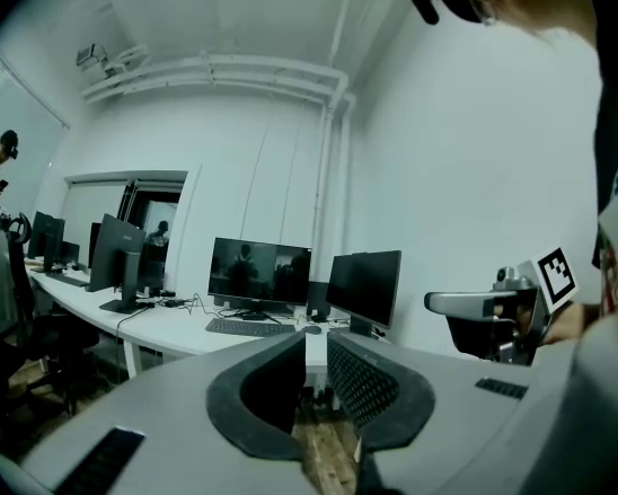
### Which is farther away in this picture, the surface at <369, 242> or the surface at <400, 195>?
the surface at <369, 242>

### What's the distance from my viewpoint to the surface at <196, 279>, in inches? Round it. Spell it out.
forty-five inches

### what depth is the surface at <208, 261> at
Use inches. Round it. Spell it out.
forty-six inches

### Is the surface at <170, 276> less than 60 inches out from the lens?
yes

